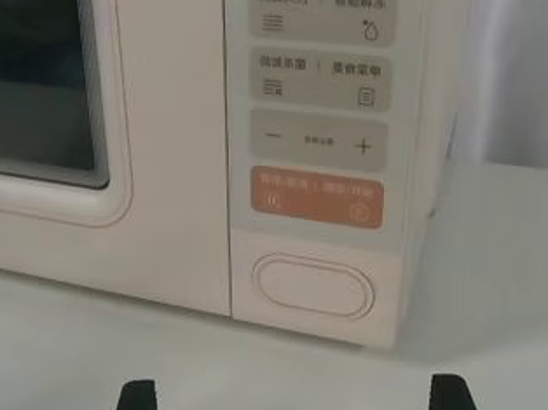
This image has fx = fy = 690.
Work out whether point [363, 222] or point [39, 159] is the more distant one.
point [39, 159]
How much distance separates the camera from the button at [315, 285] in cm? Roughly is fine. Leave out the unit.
32
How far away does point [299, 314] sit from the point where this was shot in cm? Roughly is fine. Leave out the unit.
33
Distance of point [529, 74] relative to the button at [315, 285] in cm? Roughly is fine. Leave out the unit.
36
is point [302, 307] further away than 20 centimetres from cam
Yes.
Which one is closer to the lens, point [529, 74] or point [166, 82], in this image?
point [166, 82]
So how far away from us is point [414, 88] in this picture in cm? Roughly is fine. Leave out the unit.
26
